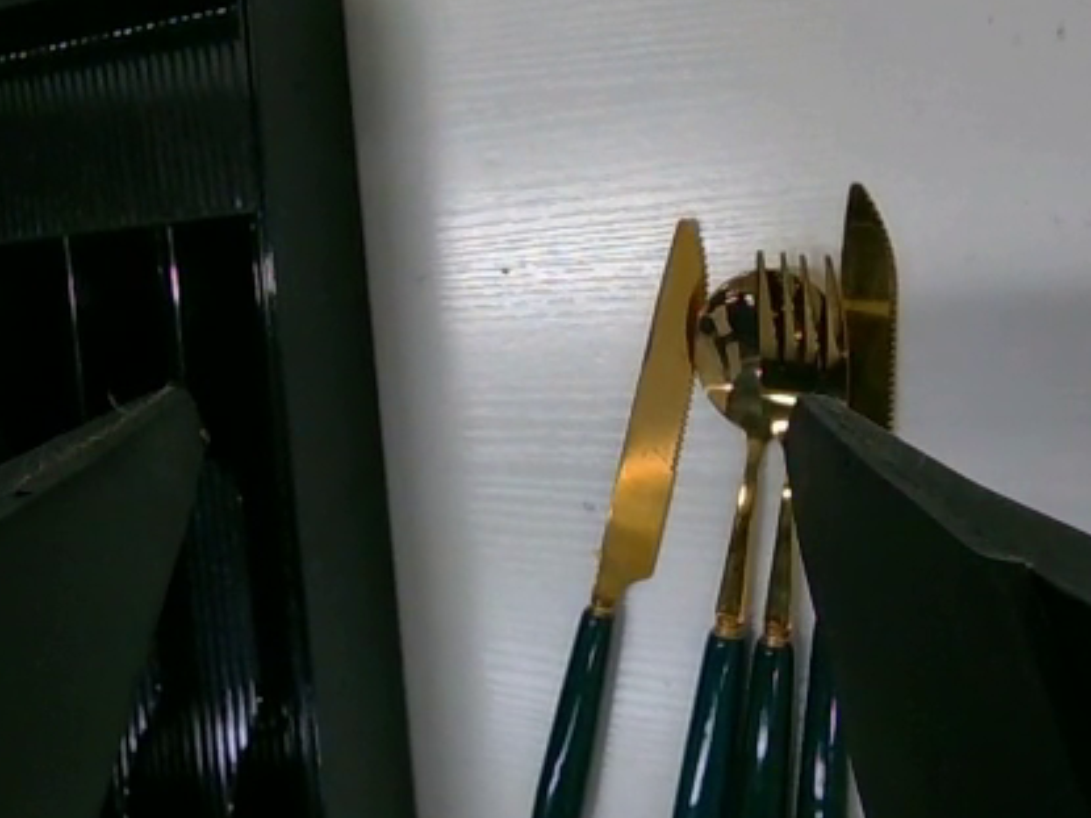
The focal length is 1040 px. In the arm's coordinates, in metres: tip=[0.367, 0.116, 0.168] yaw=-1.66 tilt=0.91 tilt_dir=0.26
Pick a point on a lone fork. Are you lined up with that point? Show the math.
Lone fork: at (800, 303)
Going straight down, the gripper lands at: (714, 340)
Error right in the picture ≈ 0.021 m
Error up in the picture ≈ 0.010 m
Picture right, in the arm's axes = (cos(yaw), sin(yaw)) = (cos(-1.66), sin(-1.66)) = (-0.089, -0.996)
Picture up, in the arm's axes = (-sin(yaw), cos(yaw)) = (0.996, -0.089)
Move = error right × picture right + error up × picture up = 0.021 × (-0.089, -0.996) + 0.010 × (0.996, -0.089) = (0.008, -0.022) m
Target = tip + move = (0.367, 0.116) + (0.008, -0.022) = (0.375, 0.094) m
Length of the move = √(0.008² + (-0.022)²) = 0.023 m
Lined up (within 0.02 m)? 0.023 ≥ 0.02, so no
